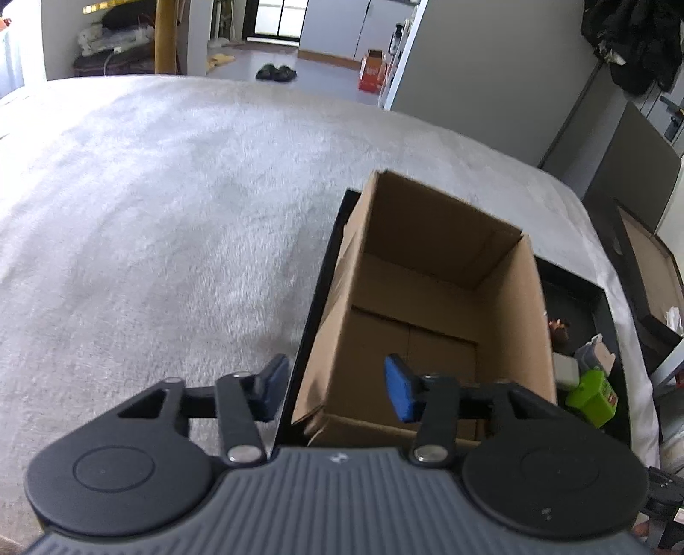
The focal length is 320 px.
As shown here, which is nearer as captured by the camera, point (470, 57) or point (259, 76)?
point (470, 57)

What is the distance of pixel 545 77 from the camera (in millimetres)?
1007

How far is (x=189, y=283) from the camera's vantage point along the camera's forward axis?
0.808ft

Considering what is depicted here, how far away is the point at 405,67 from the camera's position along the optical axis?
3.816 feet

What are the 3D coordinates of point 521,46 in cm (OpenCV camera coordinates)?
(82.0, -106.0, 93.2)

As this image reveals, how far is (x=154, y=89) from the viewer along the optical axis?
492 mm

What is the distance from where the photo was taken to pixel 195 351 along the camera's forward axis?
216 mm

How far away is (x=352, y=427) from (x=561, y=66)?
1697 millimetres

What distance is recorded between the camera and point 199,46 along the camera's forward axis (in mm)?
1203

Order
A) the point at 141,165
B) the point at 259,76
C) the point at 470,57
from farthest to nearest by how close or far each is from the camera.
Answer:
the point at 259,76 > the point at 470,57 > the point at 141,165

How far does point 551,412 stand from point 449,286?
0.23 metres

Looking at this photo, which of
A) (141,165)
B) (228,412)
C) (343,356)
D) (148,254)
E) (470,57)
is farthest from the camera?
(470,57)

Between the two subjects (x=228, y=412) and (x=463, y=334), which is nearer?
(x=228, y=412)

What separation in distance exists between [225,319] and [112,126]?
0.45m

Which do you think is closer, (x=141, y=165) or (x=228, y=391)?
(x=228, y=391)

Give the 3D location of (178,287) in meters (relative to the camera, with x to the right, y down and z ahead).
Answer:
(-0.133, 0.003, 0.242)

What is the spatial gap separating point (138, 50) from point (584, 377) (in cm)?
161.6

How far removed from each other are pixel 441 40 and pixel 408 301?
136.9 cm

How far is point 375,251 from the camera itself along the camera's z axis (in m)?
0.28

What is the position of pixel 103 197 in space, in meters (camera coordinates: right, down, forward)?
(-0.275, -0.102, 0.288)

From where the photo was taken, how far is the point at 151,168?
333 millimetres

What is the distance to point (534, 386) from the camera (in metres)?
0.17

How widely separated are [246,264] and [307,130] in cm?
29.9
